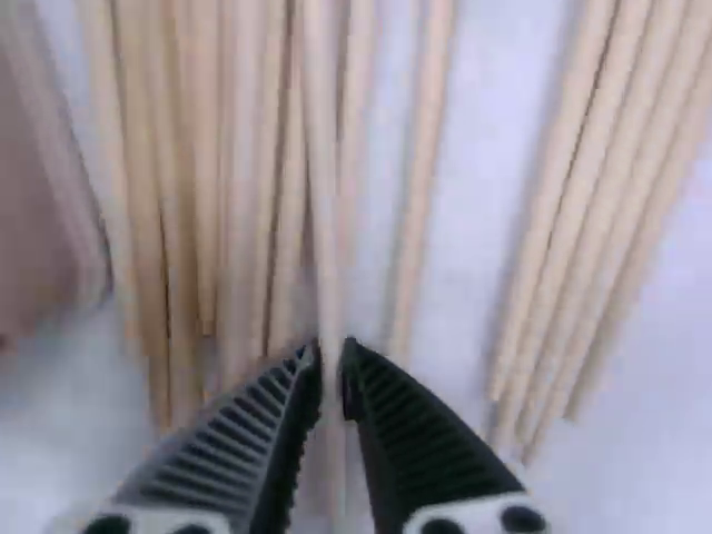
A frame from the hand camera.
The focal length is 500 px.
Of the point at (552, 425) and the point at (681, 196), which one is farther from the camera? Tell me briefly.
Answer: It would be the point at (552, 425).
Of the point at (660, 363) and the point at (606, 516), which one is farther from the camera? Tell me briefly.
Answer: It would be the point at (606, 516).
The point at (361, 267) — depth? Tell me briefly.
Answer: Estimated at 12.4 centimetres.
need distance the point at (660, 363) to the point at (552, 425)
Tell me briefly.
Answer: approx 3.2 centimetres
Can you tell if the point at (438, 364) is more than 8.2 centimetres away from the camera? (Y/N)
Answer: Y.
